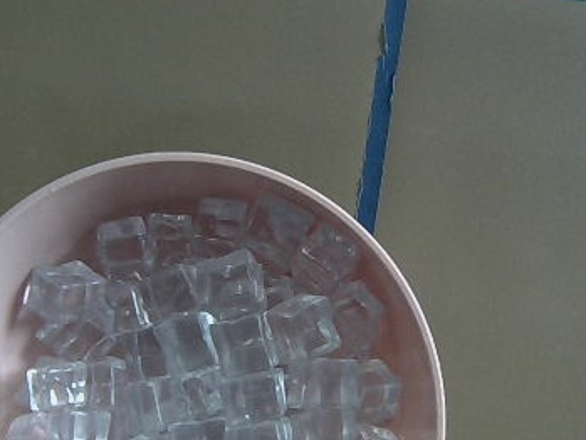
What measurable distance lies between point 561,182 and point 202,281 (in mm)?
182

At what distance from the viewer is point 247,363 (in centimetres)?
33.2

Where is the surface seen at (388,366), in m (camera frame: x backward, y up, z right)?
(-0.340, -0.065, 0.042)

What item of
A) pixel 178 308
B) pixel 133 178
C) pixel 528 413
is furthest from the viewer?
pixel 528 413

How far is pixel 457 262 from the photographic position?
1.249 feet

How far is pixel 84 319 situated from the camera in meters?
0.347

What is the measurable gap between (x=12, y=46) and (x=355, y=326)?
22.7cm

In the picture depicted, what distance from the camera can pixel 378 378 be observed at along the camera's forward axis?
337 millimetres

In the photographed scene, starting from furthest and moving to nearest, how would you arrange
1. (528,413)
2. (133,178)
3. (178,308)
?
1. (528,413)
2. (178,308)
3. (133,178)

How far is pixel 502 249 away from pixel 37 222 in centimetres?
21.2

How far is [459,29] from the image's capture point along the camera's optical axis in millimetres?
387

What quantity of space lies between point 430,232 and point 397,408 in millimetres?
93

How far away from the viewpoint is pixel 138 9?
1.339 feet

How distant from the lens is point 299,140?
39.4cm

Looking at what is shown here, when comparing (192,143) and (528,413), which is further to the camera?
(192,143)

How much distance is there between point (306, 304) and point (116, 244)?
8.7 cm

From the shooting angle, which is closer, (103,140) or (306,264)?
(306,264)

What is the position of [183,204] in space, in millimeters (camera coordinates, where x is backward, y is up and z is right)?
(-347, 7, -47)

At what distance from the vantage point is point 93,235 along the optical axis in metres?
0.350

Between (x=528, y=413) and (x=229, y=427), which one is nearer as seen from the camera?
(x=229, y=427)

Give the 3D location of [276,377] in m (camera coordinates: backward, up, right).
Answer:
(-0.331, -0.067, -0.007)

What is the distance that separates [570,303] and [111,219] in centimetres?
22.0

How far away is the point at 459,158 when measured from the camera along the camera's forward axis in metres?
0.384
